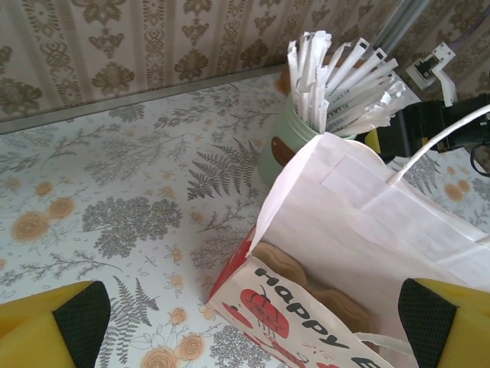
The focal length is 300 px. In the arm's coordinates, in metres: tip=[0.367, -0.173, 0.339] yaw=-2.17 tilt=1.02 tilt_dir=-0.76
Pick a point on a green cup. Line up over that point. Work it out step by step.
Green cup: at (292, 133)
Going straight down, the gripper lands at: (186, 347)
Gap right in the picture ≈ 0.105 m
Gap up in the picture ≈ 0.242 m
Picture right, in the arm's axes = (cos(yaw), sin(yaw)) = (cos(-2.17), sin(-2.17)) = (-0.564, -0.826)
Picture up, in the arm's axes = (-sin(yaw), cos(yaw)) = (0.826, -0.564)
Move = gap right × picture right + gap up × picture up = 0.105 × (-0.564, -0.826) + 0.242 × (0.826, -0.564) = (0.141, -0.223) m
Target = tip + move = (0.367, -0.173) + (0.141, -0.223) = (0.508, -0.396) m
Distance to move = √(0.141² + (-0.223)²) = 0.264 m
Lined up before moving (within 0.02 m)? 0.264 ≥ 0.02, so no
